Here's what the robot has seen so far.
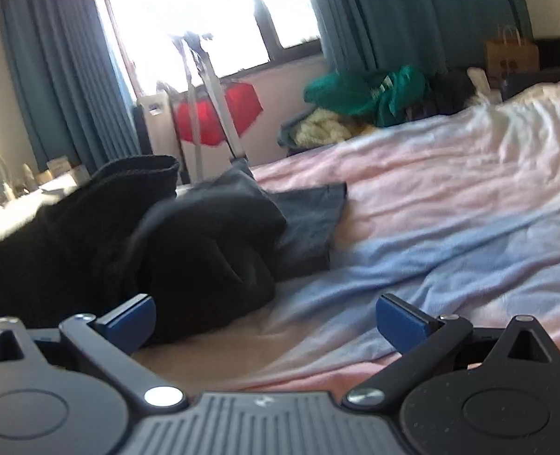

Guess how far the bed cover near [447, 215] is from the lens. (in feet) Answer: Around 1.3 feet.
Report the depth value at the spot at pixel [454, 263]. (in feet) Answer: Approximately 1.0 feet.
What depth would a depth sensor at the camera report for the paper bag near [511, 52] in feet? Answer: Around 4.1 feet.
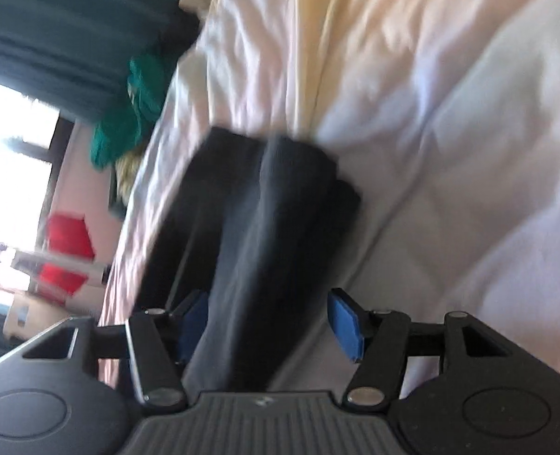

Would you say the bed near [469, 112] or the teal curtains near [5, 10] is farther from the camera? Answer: The teal curtains is farther.
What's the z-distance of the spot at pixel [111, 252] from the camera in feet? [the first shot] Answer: Roughly 1.0 feet.
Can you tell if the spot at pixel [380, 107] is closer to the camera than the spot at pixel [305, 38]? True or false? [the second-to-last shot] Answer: true
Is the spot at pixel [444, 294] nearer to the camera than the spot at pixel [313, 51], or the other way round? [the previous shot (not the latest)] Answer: The spot at pixel [444, 294] is closer.
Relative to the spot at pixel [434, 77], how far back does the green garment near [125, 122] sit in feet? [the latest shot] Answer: Roughly 3.8 feet.
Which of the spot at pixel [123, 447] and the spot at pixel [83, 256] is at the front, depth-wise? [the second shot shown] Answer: Looks like the spot at pixel [123, 447].
